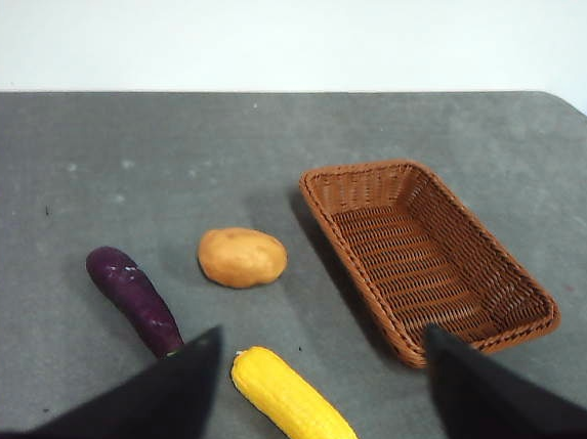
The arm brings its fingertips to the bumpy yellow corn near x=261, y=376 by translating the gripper 5.1 centimetres to the left, 16.5 centimetres down and 21.0 centimetres forward.
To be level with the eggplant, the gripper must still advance 28.4 centimetres.
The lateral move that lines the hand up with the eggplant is 19.4 centimetres to the left.
